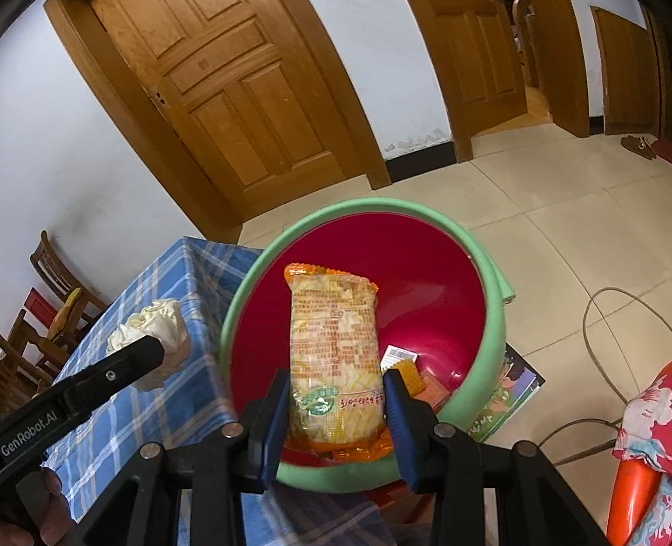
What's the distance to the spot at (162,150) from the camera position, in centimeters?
109.1 cm.
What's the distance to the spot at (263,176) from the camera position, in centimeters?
146.4 cm.
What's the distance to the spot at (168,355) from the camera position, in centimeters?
14.0 cm.
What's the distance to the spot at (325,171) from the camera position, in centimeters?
146.0 cm.
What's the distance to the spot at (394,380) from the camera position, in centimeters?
10.2 cm.
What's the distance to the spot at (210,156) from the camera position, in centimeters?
133.7 cm.
